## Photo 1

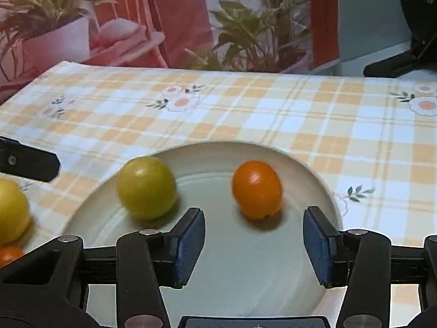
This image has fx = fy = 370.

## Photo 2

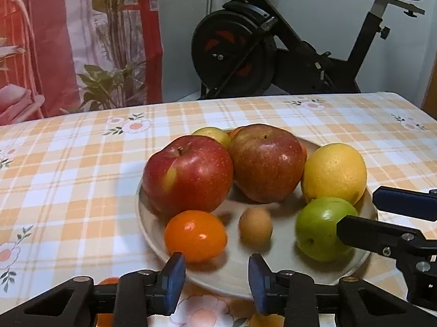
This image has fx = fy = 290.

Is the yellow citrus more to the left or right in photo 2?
right
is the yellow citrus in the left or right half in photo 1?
left
